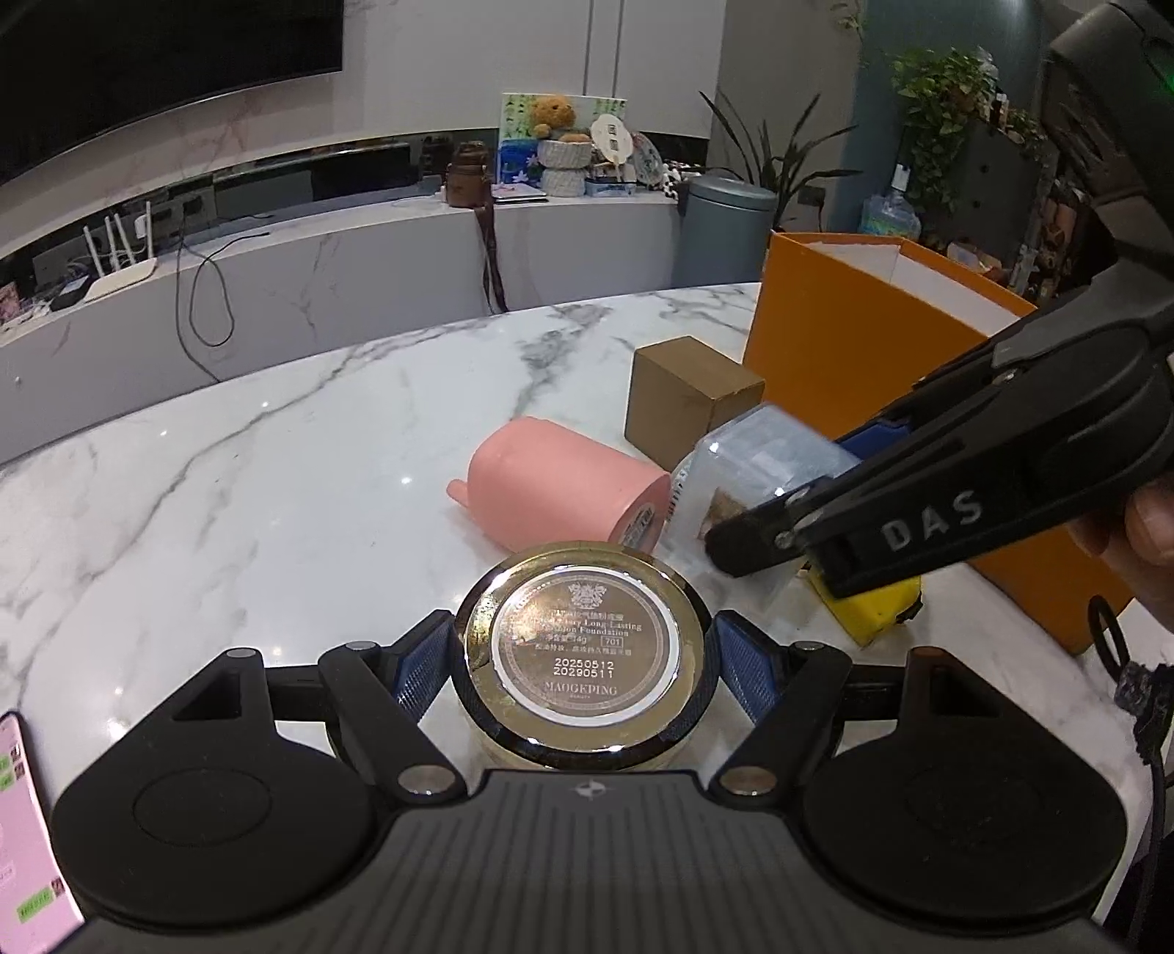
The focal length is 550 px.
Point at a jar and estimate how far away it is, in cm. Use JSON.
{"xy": [583, 646], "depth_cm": 13.5}
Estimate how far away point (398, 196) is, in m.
1.293
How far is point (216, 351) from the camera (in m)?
1.033
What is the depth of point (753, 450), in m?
0.167
